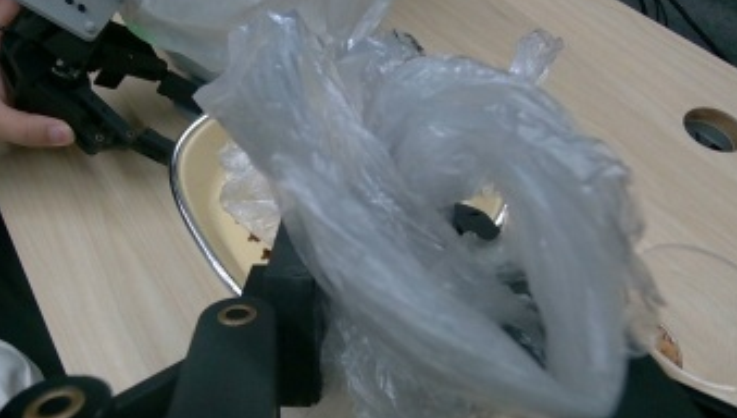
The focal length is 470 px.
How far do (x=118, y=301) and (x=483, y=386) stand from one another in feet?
1.019

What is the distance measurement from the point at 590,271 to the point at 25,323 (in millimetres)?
456

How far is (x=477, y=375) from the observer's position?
0.067m

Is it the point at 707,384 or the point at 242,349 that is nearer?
the point at 242,349

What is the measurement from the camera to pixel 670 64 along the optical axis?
0.459 m

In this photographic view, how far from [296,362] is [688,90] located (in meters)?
0.487

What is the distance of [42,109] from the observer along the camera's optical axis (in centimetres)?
30.0

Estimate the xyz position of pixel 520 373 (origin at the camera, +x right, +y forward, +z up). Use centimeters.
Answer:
(2.0, 6.4, -2.2)

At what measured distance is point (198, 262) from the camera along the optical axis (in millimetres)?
330

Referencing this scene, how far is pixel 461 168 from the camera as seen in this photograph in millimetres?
85

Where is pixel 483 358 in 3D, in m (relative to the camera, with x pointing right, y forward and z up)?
(0.016, 0.066, -0.021)

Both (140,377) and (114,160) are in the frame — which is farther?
(114,160)

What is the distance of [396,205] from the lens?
0.083 meters

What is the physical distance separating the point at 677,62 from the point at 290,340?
1.681 ft

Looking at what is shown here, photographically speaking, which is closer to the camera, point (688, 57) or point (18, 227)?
point (18, 227)

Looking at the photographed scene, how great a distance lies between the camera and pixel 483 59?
1.482 feet

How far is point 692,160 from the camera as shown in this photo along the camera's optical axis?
399 millimetres
